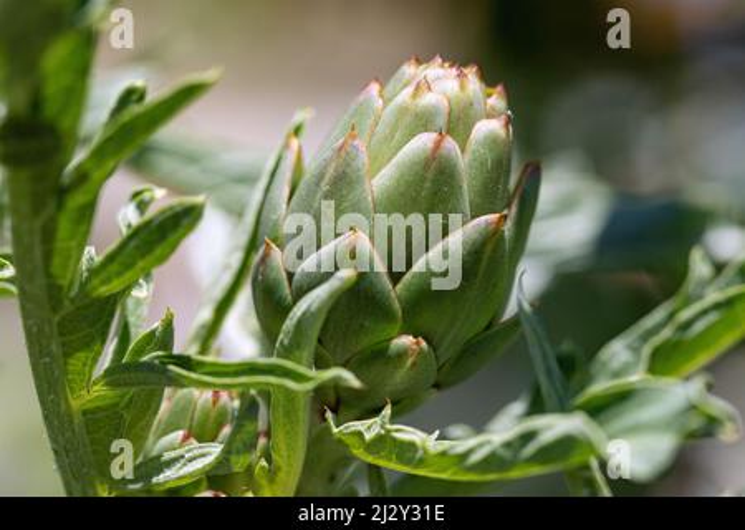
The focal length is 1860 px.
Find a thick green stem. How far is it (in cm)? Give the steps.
Pixel: (43, 323)
Endpoints: (20, 168), (73, 492)
Span in pixels = √((73 − 20)² + (492 − 168)²) = 328 px
Real span ≈ 8.5 cm
Distance = focal length × real span / span in pixels = 1860 × 8.5 / 328 = 48.2 cm
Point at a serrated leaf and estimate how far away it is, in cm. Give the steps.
Pixel: (479, 449)
Endpoints: (346, 446), (601, 446)
Span in pixels = 601 − 346 = 255 px
Real span ≈ 6.6 cm
Distance = focal length × real span / span in pixels = 1860 × 6.6 / 255 = 48.1 cm
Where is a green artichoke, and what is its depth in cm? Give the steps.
Pixel: (401, 184)
Endpoints: (355, 416), (444, 62)
Span in pixels = √((444 − 355)² + (416 − 62)²) = 365 px
Real span ≈ 10.4 cm
Distance = focal length × real span / span in pixels = 1860 × 10.4 / 365 = 53.0 cm
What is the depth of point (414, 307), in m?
0.528
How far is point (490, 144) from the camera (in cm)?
52.6
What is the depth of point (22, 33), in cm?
41.9
